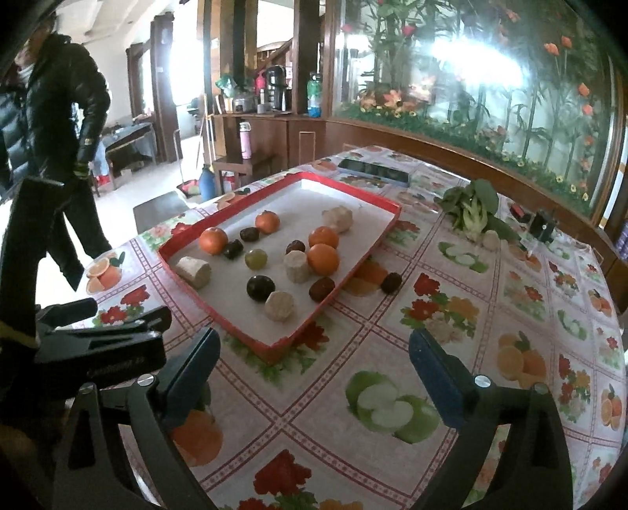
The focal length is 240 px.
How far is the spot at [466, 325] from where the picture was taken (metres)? 0.217 metres
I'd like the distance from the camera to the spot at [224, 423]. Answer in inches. 5.7 inches
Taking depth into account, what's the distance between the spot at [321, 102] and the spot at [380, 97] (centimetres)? 36.8 centimetres
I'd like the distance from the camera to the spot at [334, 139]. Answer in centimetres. 137.5 centimetres
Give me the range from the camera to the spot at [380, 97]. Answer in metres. 1.112 metres
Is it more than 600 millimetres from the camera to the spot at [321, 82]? yep
